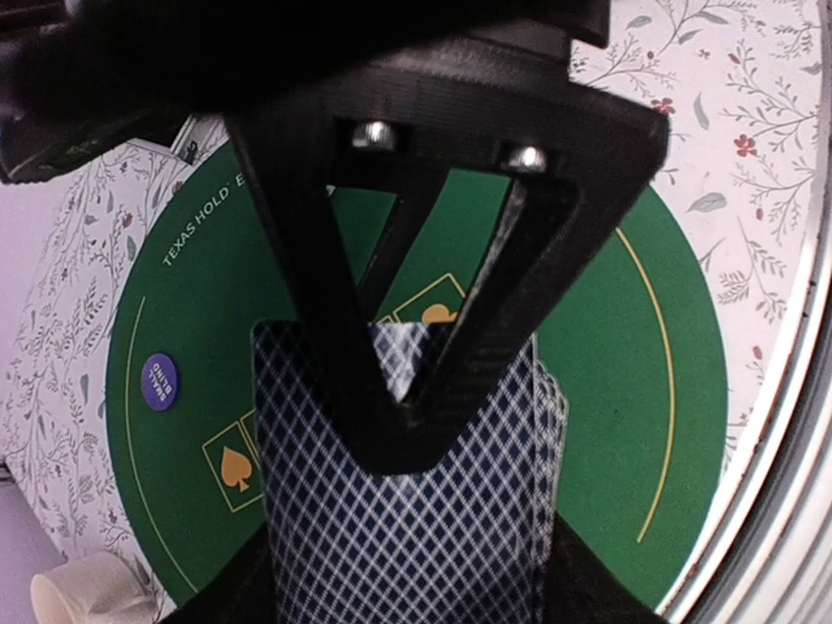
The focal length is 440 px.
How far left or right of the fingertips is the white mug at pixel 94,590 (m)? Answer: 0.272 meters to the left.
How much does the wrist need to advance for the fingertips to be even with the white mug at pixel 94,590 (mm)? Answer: 63 millimeters.
